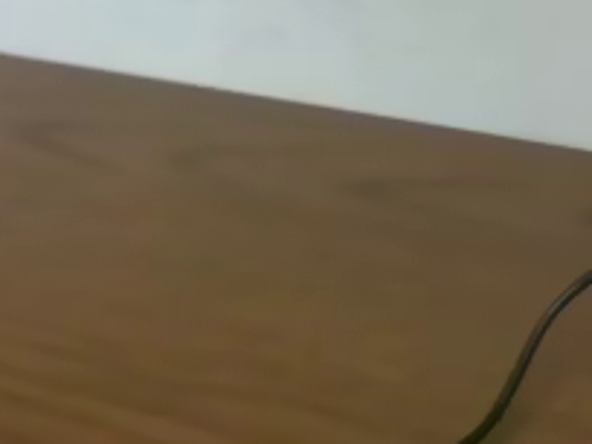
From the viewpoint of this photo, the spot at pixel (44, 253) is 473 millimetres away.
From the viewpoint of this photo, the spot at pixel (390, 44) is 605 millimetres away.
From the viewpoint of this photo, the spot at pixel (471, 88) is 602 millimetres away.
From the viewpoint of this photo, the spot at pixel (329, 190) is 531 millimetres away.
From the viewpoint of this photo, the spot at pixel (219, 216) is 503 millimetres away.
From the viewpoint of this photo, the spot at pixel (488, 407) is 366 millimetres away.
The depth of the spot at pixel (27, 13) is 675 millimetres.
